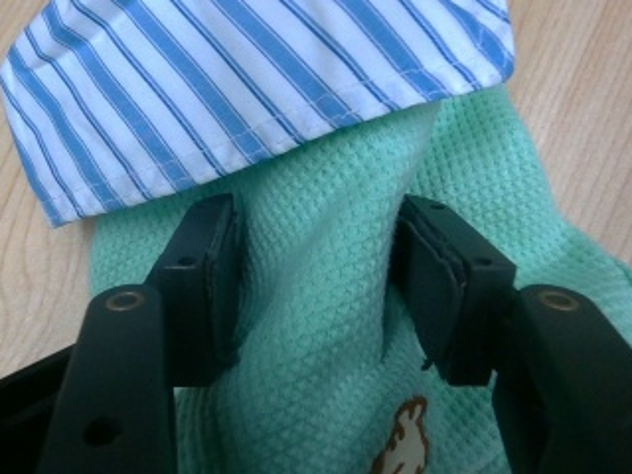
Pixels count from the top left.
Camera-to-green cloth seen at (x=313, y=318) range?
3.1 inches

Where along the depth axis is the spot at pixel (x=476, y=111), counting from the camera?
4.2 inches

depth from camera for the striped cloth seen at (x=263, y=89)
3.3 inches

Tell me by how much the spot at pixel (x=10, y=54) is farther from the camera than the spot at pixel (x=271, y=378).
0.9 inches

